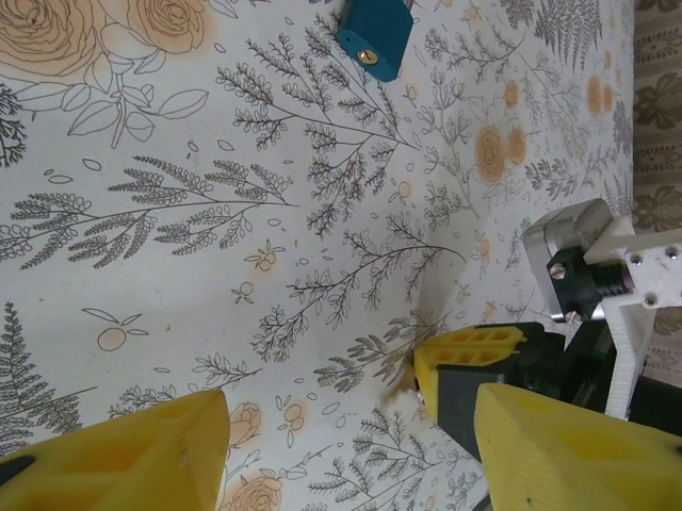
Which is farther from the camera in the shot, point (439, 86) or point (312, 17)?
point (439, 86)

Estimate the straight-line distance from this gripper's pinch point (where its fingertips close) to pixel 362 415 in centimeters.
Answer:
13.8

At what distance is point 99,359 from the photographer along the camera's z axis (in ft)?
0.45

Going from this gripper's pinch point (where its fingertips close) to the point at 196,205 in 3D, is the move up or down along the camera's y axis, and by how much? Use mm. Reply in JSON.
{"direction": "up", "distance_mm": 53}

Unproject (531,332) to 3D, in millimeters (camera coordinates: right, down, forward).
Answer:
(94, 39, 208)

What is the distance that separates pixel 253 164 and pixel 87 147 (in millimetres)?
59

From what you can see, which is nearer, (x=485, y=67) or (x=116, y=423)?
(x=116, y=423)

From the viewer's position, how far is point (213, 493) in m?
0.09

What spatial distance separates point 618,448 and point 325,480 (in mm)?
170

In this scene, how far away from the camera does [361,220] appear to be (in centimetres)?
21.3

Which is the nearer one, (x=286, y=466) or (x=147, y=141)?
(x=147, y=141)

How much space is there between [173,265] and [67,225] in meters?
0.04

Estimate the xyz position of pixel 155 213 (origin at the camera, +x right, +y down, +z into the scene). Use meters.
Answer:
(-0.067, -0.015, 0.147)

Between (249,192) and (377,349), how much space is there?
0.365 feet

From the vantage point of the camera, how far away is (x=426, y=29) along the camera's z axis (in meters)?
0.24

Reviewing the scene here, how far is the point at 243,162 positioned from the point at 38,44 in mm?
72

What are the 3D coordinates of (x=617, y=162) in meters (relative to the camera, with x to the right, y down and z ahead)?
(0.316, -0.109, 0.476)

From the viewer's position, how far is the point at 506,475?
77mm

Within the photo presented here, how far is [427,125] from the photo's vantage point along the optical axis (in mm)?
245

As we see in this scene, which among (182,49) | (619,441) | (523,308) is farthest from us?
(523,308)

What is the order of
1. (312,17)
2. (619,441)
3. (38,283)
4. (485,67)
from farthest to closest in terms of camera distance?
(485,67) > (312,17) > (38,283) > (619,441)

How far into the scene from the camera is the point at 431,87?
0.24 metres

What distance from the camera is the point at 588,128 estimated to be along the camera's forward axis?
0.41m

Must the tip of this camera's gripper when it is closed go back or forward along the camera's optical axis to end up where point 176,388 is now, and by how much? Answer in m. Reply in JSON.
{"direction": "forward", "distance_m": 0.061}

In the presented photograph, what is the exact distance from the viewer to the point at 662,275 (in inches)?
5.79

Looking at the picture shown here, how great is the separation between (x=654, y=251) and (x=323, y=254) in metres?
0.13

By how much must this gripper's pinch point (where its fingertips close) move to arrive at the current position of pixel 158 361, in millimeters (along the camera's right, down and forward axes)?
(-70, 4, 57)
